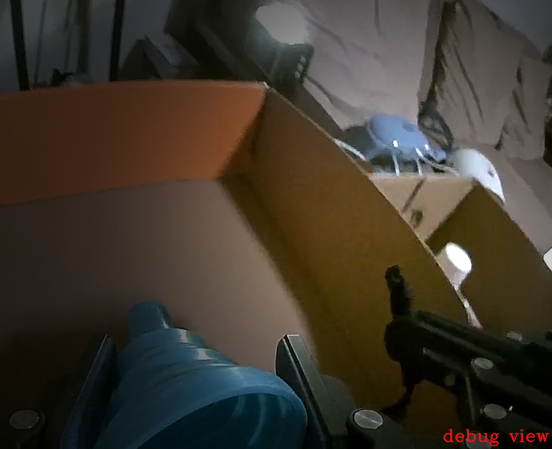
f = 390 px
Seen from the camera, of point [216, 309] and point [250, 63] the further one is point [250, 63].
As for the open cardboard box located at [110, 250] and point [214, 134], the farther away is point [214, 134].
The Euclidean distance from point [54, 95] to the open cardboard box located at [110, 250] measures 0.11 m.
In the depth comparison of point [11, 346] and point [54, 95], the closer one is point [11, 346].
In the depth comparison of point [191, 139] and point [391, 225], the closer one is point [391, 225].
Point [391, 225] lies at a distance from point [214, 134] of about 0.16 m.
